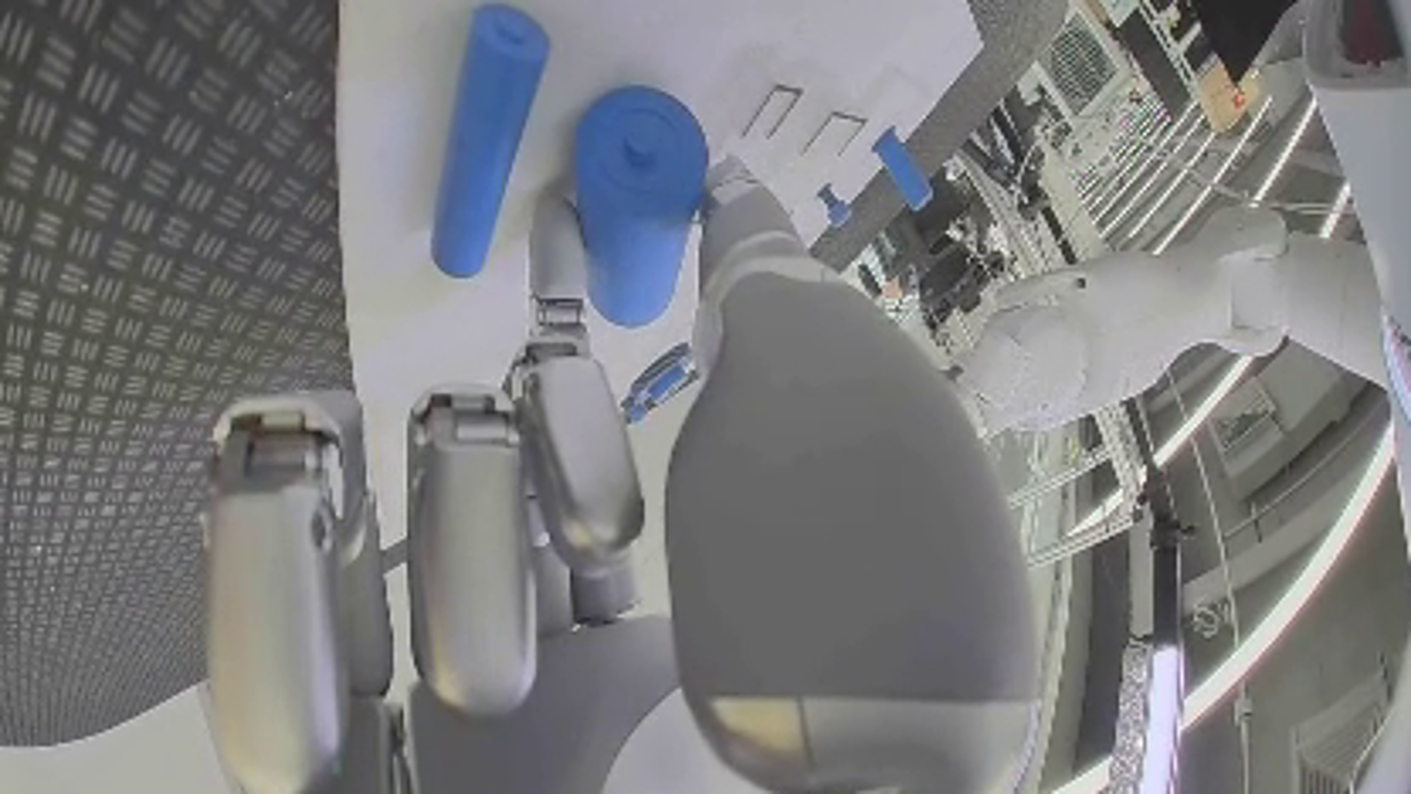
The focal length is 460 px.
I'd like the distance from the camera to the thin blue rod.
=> 7.5 centimetres
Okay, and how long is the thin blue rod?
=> 4.9 centimetres
